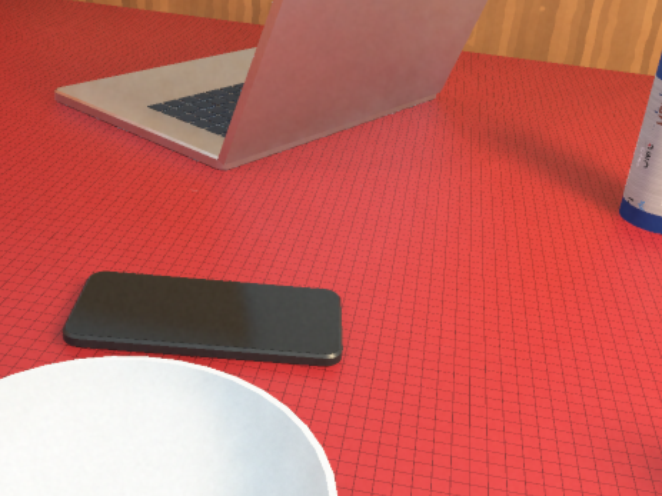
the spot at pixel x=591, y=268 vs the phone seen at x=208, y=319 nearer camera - The phone seen at x=208, y=319.
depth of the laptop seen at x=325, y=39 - 69 cm.
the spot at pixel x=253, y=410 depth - 38 cm.
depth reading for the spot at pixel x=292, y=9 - 63 cm.
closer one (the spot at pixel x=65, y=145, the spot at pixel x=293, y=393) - The spot at pixel x=293, y=393.
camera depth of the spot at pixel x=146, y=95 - 83 cm.
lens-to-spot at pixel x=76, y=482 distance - 37 cm.
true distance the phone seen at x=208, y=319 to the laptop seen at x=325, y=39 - 29 cm.
